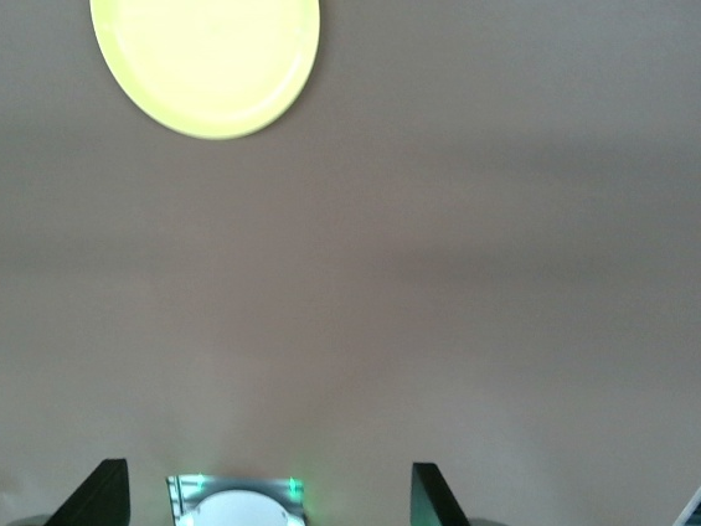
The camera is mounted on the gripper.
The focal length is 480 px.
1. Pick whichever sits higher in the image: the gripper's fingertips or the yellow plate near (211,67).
the yellow plate near (211,67)
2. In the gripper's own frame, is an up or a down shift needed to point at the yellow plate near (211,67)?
up
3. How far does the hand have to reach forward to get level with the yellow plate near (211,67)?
28 centimeters
